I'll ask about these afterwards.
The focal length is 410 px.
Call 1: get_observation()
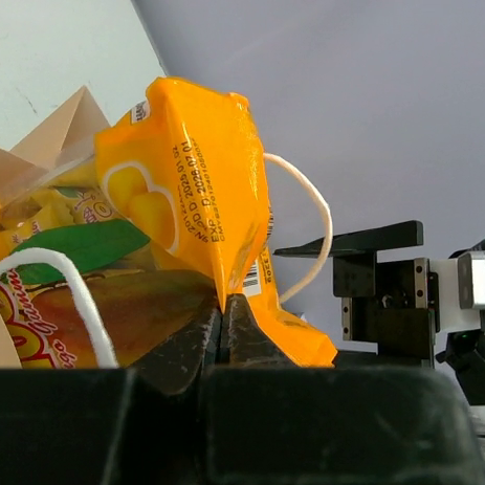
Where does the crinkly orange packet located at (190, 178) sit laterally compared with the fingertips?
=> 0.5 inches to the left
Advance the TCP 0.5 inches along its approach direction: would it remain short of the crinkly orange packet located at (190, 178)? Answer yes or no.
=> yes
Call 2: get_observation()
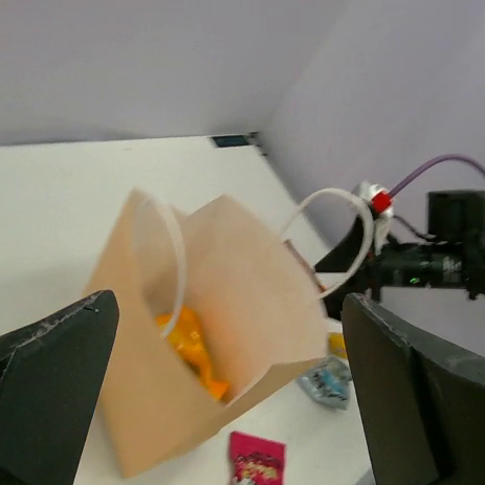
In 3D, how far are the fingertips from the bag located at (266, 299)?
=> approx. 12.0 inches
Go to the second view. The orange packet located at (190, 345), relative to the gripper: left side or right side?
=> left
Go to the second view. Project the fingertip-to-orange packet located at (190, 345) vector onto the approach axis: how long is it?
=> approx. 5.5 inches
